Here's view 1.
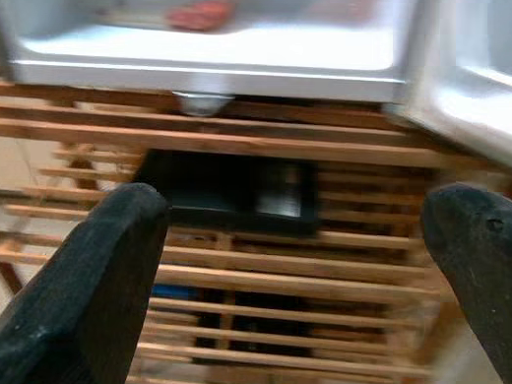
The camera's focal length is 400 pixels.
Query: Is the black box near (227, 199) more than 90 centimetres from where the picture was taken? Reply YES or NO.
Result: NO.
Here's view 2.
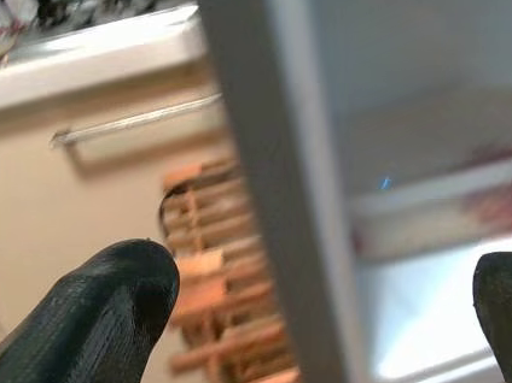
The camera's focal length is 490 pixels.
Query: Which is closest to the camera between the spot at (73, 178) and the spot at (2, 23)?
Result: The spot at (73, 178).
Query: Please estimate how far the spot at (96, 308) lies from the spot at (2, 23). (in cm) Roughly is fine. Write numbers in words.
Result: One hundred three centimetres.
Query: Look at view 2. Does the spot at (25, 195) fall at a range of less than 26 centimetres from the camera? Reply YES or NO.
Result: NO.
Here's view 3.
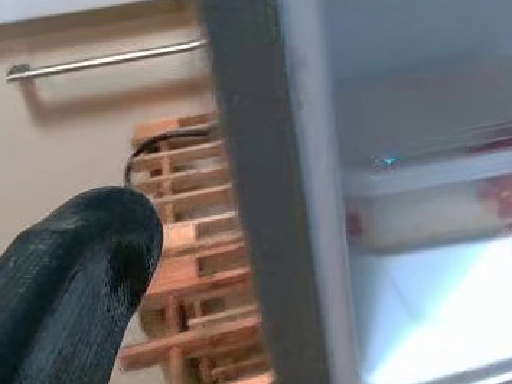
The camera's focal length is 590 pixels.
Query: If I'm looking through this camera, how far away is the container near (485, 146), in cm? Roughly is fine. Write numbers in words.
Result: Twenty-nine centimetres.
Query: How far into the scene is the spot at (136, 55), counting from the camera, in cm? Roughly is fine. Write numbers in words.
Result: Fifty-eight centimetres.
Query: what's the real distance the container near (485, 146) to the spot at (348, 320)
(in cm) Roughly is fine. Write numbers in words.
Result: Thirteen centimetres.
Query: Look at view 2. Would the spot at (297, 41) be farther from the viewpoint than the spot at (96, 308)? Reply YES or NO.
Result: YES.
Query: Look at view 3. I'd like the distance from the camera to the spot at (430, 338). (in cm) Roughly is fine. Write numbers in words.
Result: Twenty-seven centimetres.
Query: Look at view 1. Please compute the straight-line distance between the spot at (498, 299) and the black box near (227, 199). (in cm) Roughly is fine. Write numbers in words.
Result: Forty-three centimetres.
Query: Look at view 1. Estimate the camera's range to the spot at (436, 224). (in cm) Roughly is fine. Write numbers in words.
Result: Nine centimetres.
